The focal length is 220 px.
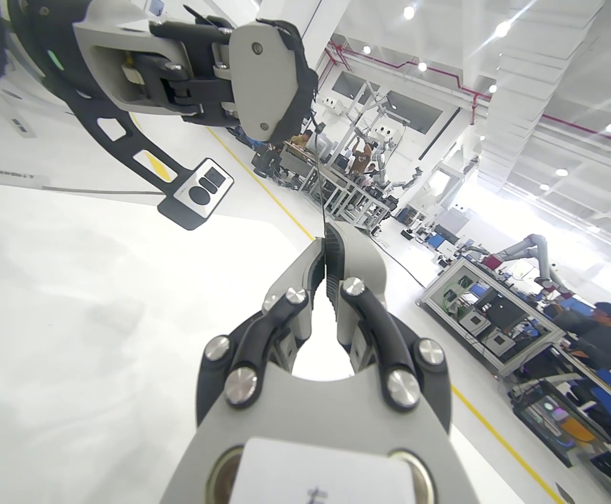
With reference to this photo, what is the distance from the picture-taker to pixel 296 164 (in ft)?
13.72

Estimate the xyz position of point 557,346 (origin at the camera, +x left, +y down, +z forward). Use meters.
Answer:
(-2.546, 1.203, 2.310)

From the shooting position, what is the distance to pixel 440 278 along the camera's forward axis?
305.0 cm

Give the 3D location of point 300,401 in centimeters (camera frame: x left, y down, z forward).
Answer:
(0.6, 4.4, 5.7)

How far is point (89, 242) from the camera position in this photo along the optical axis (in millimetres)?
333

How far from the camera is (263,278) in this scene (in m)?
0.52

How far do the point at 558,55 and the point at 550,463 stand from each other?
15.582 ft

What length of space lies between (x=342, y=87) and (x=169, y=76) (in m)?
8.01

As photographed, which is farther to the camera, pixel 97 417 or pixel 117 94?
pixel 97 417

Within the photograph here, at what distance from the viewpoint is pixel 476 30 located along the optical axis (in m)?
3.68

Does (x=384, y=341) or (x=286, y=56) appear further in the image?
(x=286, y=56)

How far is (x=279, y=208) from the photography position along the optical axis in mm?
3052

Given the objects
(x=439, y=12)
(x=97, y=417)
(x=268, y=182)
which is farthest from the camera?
(x=439, y=12)

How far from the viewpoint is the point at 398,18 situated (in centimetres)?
490.7

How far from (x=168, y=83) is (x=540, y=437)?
3512mm

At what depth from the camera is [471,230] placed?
597.3 cm

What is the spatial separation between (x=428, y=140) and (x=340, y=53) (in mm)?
3762

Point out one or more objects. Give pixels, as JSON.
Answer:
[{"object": "zip tie", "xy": [319, 182]}]
